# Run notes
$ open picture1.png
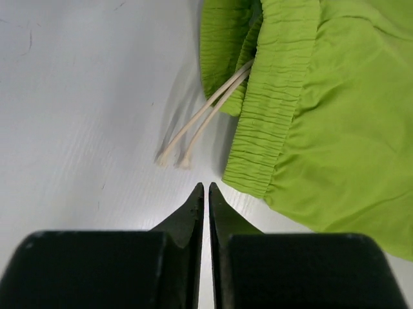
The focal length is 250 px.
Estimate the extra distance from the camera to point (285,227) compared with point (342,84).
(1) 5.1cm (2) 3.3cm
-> 1
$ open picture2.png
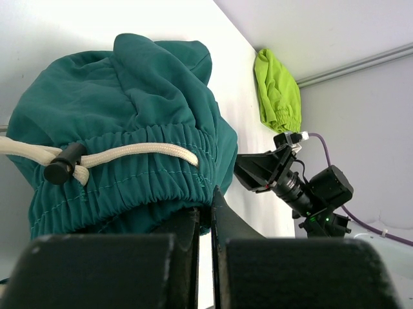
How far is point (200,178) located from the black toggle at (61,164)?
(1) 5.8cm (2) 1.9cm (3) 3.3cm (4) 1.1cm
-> 1
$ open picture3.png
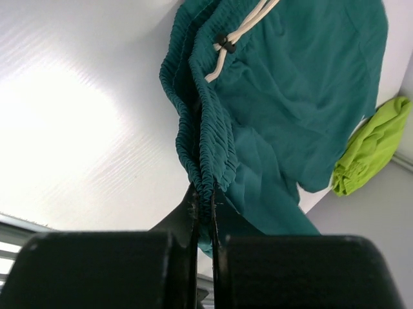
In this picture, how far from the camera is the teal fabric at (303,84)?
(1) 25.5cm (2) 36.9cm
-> 2
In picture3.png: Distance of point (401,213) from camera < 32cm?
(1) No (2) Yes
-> 1
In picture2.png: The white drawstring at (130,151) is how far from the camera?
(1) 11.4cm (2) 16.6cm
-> 1
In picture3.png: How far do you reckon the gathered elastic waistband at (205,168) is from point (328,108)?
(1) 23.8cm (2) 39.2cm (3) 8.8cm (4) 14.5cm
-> 2
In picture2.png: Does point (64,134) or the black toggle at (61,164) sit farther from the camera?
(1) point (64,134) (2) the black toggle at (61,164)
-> 1
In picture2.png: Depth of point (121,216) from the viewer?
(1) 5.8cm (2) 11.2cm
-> 2
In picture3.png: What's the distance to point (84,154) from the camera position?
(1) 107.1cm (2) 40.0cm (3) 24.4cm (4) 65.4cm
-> 3
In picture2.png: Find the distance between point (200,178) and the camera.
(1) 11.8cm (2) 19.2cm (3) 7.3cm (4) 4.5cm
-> 1
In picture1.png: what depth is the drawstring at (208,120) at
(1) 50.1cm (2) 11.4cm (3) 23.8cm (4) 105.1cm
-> 3
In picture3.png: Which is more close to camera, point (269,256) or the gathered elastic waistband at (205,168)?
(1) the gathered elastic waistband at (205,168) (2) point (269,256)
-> 2
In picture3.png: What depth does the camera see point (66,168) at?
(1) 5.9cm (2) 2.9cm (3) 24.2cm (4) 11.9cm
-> 3
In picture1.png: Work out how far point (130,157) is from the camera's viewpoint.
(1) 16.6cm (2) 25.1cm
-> 2
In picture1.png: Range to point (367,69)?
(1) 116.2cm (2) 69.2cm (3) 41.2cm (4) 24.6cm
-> 4
